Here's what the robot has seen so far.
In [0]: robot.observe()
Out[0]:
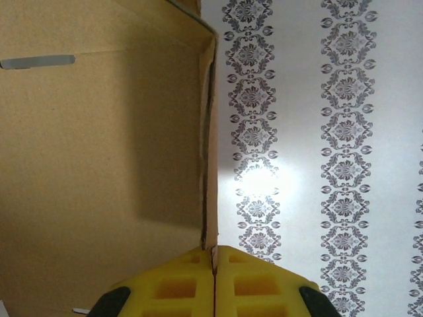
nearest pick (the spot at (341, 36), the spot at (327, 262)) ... spot at (341, 36)
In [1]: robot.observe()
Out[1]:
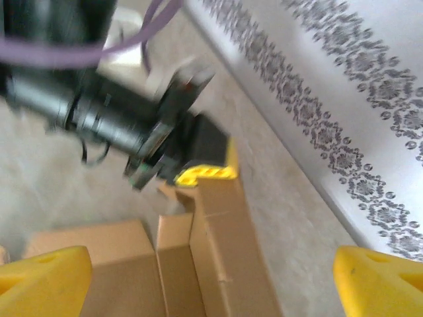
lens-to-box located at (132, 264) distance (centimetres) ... 31.9
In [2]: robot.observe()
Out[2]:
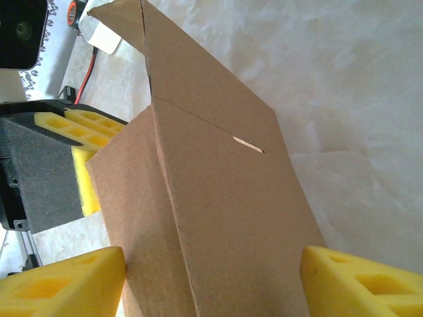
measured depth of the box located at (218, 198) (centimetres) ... 9.8
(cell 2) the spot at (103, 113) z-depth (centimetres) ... 16.8
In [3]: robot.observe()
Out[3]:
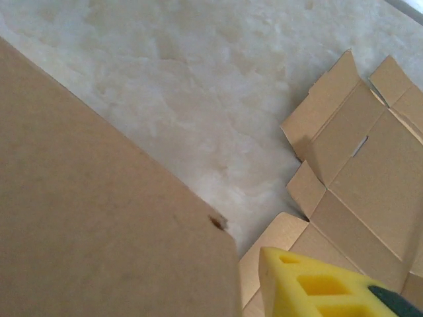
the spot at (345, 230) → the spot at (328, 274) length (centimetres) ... 27.1
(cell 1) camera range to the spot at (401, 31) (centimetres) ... 37.4
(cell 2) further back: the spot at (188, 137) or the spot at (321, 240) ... spot at (321, 240)
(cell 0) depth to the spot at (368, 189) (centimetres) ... 39.1
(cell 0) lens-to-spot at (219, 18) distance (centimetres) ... 37.0
